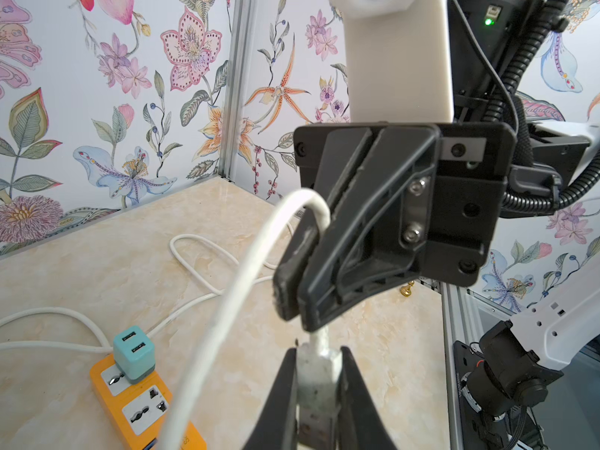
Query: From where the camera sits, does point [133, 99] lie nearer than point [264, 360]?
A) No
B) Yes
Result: A
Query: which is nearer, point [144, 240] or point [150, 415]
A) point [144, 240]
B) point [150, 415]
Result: B
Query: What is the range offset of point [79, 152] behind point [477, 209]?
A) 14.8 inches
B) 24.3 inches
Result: A
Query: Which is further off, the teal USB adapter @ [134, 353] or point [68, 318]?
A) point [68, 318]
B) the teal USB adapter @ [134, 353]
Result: A
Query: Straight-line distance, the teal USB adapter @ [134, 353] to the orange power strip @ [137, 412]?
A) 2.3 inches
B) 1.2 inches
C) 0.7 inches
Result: A
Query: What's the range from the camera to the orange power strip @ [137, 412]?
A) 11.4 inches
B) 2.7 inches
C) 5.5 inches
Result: A
